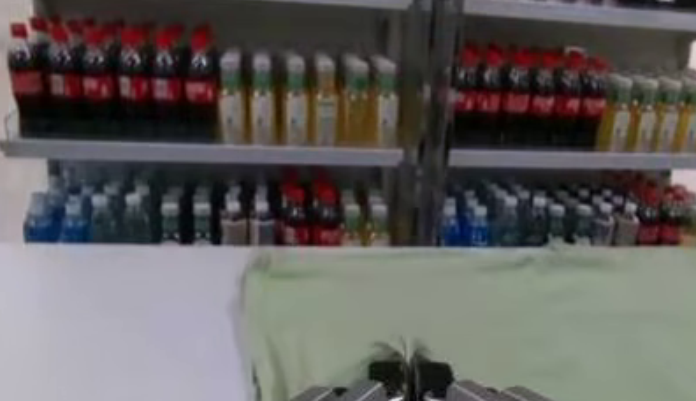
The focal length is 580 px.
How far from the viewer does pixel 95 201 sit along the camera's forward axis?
1356 mm

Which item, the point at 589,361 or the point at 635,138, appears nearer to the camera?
the point at 589,361

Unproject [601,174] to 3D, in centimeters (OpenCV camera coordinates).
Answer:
(78.7, -7.8, 176.3)

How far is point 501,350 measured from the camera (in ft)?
1.337

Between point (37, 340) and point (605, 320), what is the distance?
42.7cm

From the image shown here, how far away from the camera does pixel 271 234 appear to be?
4.692 feet

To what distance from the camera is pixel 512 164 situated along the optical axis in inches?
57.24

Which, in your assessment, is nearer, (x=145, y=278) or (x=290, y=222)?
(x=145, y=278)

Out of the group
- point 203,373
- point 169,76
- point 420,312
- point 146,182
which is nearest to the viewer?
point 203,373

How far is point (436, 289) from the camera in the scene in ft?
1.663

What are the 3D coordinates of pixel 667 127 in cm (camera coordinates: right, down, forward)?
(85.0, -19.3, 151.1)

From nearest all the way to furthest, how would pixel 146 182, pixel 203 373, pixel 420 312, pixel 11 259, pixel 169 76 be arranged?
1. pixel 203 373
2. pixel 420 312
3. pixel 11 259
4. pixel 169 76
5. pixel 146 182

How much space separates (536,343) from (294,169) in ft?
4.076

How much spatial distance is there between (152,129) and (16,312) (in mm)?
959

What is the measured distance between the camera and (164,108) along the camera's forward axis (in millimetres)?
1336

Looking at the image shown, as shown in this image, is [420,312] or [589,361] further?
[420,312]

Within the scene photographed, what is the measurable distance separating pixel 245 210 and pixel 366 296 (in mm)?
995

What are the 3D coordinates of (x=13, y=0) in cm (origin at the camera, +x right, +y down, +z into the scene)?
(-82.3, -48.8, 148.4)

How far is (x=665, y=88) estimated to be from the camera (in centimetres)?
149.4

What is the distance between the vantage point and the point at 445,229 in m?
1.485

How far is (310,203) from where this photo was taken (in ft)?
4.855

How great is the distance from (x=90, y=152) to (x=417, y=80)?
0.746m

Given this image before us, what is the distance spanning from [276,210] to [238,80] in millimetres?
329
